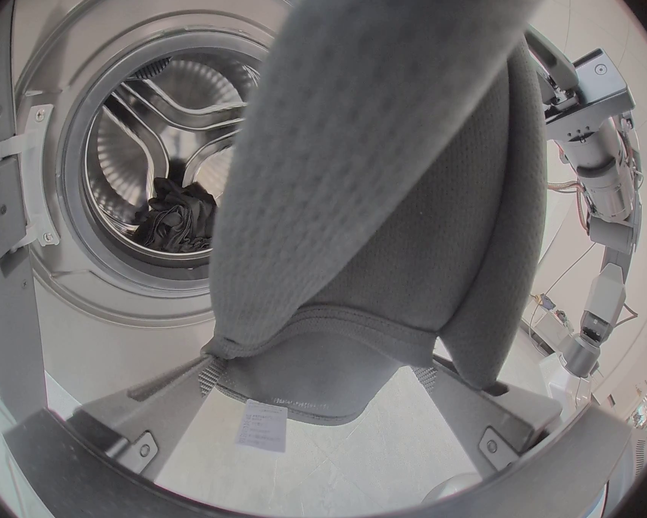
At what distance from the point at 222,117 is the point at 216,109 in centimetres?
2.5

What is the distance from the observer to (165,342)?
9.87 inches

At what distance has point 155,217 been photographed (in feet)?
0.920

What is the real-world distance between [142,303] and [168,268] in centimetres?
6.8

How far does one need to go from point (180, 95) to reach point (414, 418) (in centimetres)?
107.6

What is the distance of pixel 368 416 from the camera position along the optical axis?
0.479 m

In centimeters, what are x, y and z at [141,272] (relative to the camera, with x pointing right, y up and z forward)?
(-22.5, -1.9, 18.5)

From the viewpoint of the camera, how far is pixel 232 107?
359 millimetres

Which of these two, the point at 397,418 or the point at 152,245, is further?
the point at 397,418

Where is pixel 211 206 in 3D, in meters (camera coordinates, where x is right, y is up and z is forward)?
(-0.222, 0.103, 0.345)

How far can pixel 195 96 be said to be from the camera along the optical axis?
286mm

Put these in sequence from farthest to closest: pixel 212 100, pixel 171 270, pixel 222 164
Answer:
pixel 222 164
pixel 212 100
pixel 171 270

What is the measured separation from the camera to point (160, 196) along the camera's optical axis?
0.304 m

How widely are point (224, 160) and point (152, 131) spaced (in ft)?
0.626

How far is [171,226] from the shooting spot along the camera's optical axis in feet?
0.907

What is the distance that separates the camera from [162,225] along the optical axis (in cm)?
27.4

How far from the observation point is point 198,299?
26.7 centimetres

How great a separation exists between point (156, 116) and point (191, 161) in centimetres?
12.7

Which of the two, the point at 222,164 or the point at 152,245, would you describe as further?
the point at 222,164

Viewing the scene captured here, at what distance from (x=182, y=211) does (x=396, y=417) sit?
30.64 inches

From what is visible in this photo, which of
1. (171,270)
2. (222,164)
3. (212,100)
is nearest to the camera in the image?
(171,270)

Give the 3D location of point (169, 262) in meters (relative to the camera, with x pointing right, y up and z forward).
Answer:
(-0.240, -0.007, 0.256)
